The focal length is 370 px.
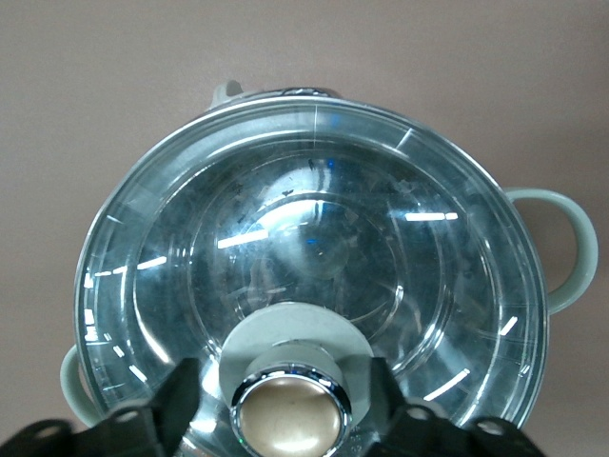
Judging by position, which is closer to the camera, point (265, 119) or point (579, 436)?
point (265, 119)

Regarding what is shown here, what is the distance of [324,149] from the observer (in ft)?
0.600

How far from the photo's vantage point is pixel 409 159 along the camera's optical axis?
0.179 meters

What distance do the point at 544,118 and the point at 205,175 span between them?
0.858 feet

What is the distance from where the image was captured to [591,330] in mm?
314

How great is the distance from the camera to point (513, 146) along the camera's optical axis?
0.949ft

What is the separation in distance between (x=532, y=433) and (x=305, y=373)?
0.317 metres

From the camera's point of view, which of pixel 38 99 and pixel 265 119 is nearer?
pixel 265 119

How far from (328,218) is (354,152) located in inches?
1.55

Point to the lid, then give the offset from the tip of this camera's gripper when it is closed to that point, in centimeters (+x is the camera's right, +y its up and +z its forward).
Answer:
(314, 219), offset (1.4, 6.9, 3.8)

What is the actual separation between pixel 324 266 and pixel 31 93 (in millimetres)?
297

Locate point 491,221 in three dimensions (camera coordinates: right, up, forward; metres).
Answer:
(0.089, 0.005, 0.177)

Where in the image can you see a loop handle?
(586, 249)

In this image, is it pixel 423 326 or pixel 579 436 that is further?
pixel 579 436

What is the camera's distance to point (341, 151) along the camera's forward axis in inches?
7.22

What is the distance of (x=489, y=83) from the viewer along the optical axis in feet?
0.922

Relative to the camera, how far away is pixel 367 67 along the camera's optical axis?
286 mm

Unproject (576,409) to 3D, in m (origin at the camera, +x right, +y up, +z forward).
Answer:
(0.242, -0.160, 0.330)

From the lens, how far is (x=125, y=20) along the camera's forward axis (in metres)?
0.292
